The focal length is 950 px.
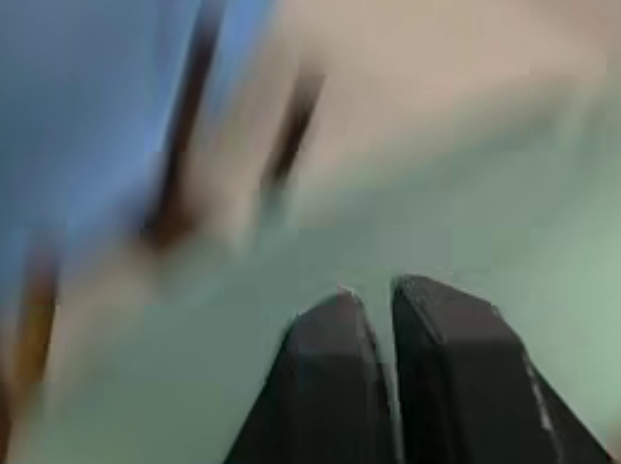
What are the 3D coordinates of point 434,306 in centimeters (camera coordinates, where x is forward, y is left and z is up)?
(8.6, -1.1, -0.7)

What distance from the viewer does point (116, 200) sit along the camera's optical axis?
307 millimetres

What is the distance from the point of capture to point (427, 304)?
87 millimetres

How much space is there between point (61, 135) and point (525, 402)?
0.748 feet

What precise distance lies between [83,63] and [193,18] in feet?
0.128

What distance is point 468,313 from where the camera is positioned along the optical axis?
0.279ft

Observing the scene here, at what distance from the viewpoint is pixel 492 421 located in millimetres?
70

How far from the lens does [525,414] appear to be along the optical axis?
0.071 m

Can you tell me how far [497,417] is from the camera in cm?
7.0

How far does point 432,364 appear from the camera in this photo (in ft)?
0.250

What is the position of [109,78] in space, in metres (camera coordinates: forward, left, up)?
(0.280, 0.059, 0.045)

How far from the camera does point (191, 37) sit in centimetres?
29.2

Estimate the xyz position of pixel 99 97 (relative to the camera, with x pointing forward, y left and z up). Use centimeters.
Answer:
(28.1, 6.2, 4.0)

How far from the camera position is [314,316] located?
87 mm
